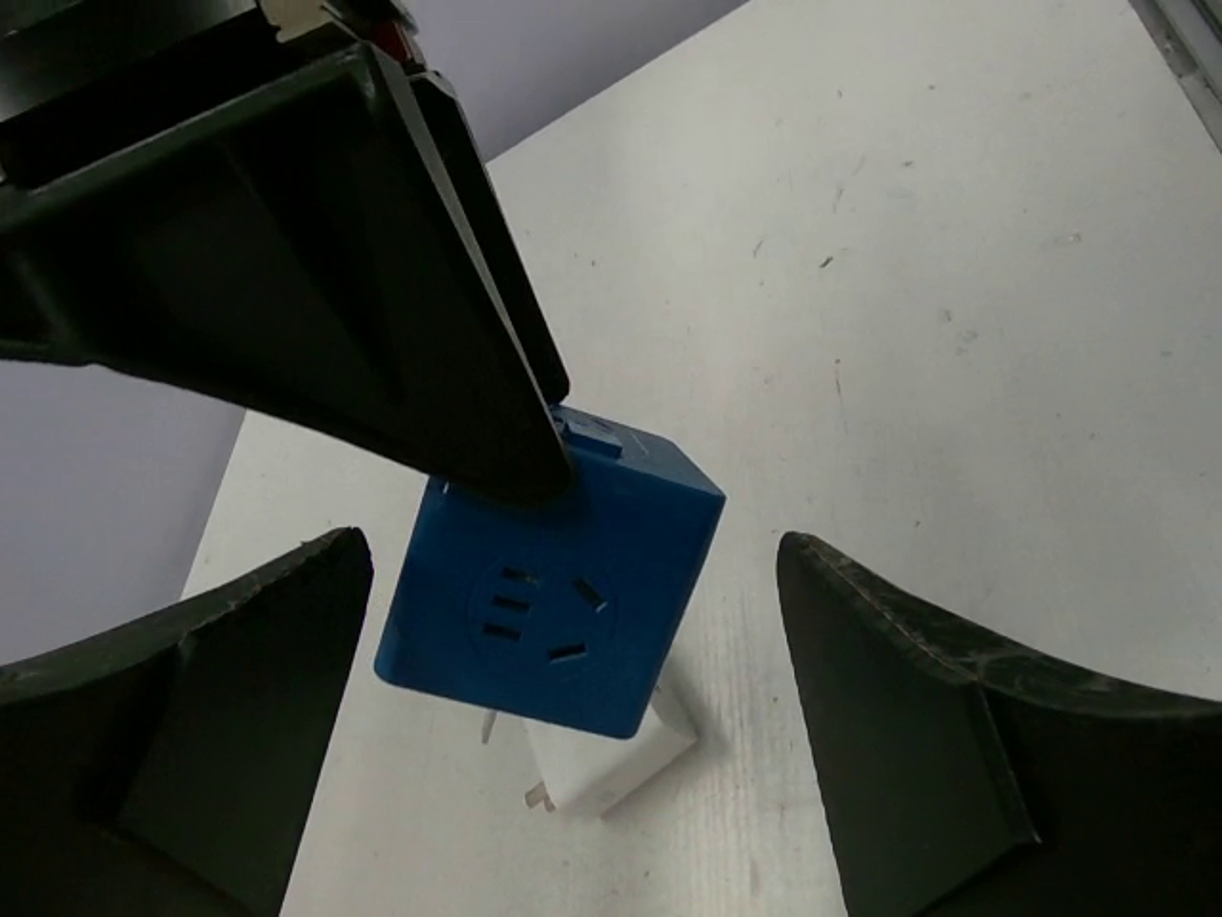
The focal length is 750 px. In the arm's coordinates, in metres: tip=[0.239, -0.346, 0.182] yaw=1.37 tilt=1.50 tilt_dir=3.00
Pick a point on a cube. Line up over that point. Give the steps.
Cube: pixel (554, 602)
Spot straight below the gripper: (569, 549)
Gap right in the image ~ -0.005 m
Gap up in the image ~ -0.009 m
Image right, in the arm's axes = (cos(yaw), sin(yaw)) = (cos(1.37), sin(1.37)) = (0.199, 0.980)
Image up, in the arm's axes = (-sin(yaw), cos(yaw)) = (-0.980, 0.199)
Move = gap right * image right + gap up * image up = -0.005 * (0.199, 0.980) + (-0.009) * (-0.980, 0.199) = (0.008, -0.007) m
New position = tip + move = (0.239, -0.346) + (0.008, -0.007) = (0.247, -0.353) m
Length of the move = sqrt(0.008**2 + (-0.007)**2) = 0.011 m
Lined up to begin with (within 0.02 m)? 0.011 < 0.02, so yes
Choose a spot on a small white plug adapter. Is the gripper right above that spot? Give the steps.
Small white plug adapter: pixel (615, 765)
Spot straight below the gripper: (569, 549)
Gap right in the image ~ -0.085 m (measured parallel to the ground, though from here the point appears right of the landing spot)
Gap up in the image ~ -0.006 m
Image right, in the arm's axes = (cos(yaw), sin(yaw)) = (cos(1.37), sin(1.37)) = (0.199, 0.980)
Image up, in the arm's axes = (-sin(yaw), cos(yaw)) = (-0.980, 0.199)
Move = gap right * image right + gap up * image up = -0.085 * (0.199, 0.980) + (-0.006) * (-0.980, 0.199) = (-0.011, -0.084) m
New position = tip + move = (0.239, -0.346) + (-0.011, -0.084) = (0.228, -0.430) m
Length of the move = sqrt((-0.011)**2 + (-0.084)**2) = 0.085 m
Lined up (within 0.02 m)? 0.085 >= 0.02, so no
